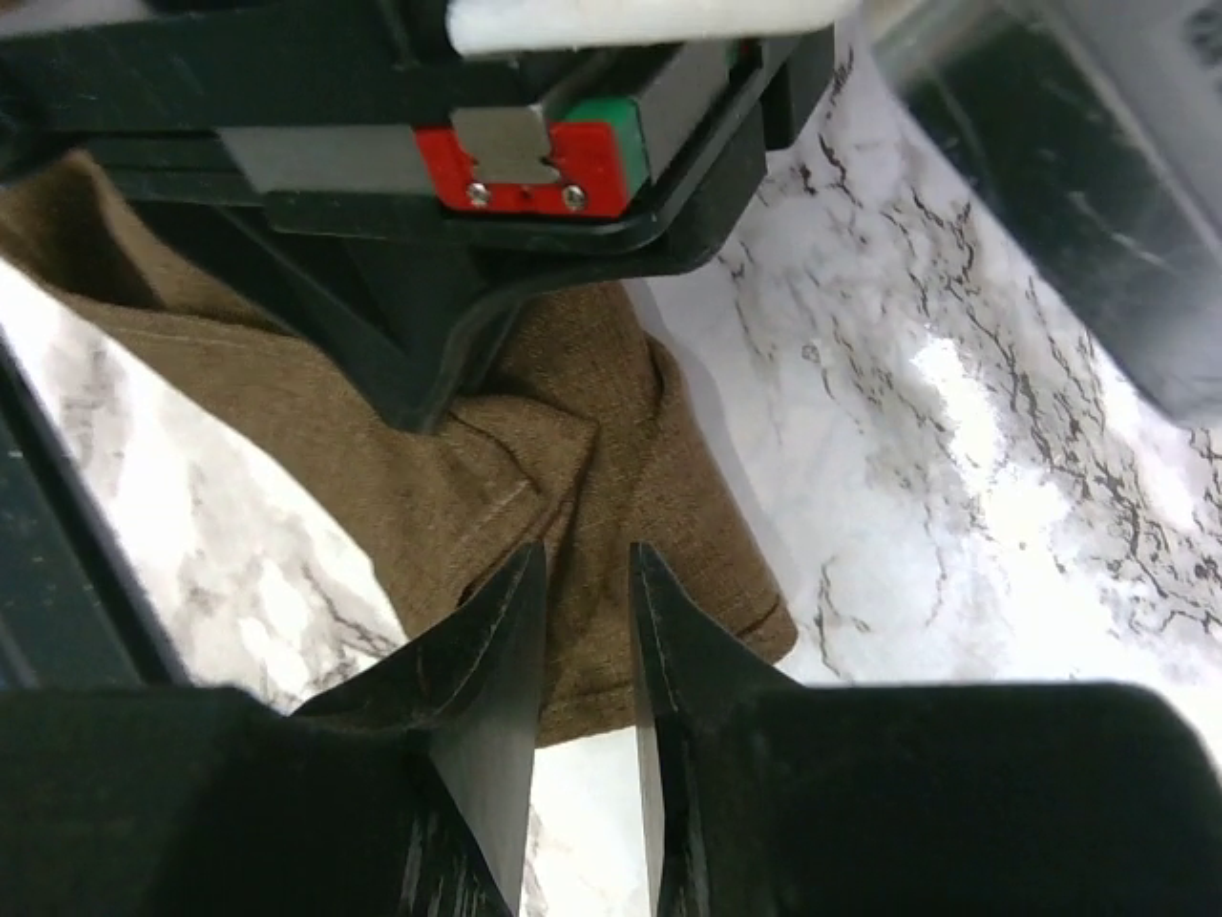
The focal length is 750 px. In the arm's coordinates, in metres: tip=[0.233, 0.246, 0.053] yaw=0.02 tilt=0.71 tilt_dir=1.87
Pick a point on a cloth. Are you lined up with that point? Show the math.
Cloth: pixel (579, 457)
Where the gripper would land if lowered straight down: (615, 526)
Gap right in the picture ≈ -0.008 m
Gap up in the picture ≈ 0.017 m
Picture right, in the arm's axes = (cos(yaw), sin(yaw)) = (cos(0.02), sin(0.02)) = (1.000, 0.020)
Picture up, in the arm's axes = (-sin(yaw), cos(yaw)) = (-0.020, 1.000)
Move = gap right × picture right + gap up × picture up = -0.008 × (1.000, 0.020) + 0.017 × (-0.020, 1.000) = (-0.008, 0.017) m
Target = tip + move = (0.233, 0.246) + (-0.008, 0.017) = (0.225, 0.263) m
Length of the move = √((-0.008)² + 0.017²) = 0.019 m
Lined up (within 0.02 m)? 0.019 < 0.02, so yes
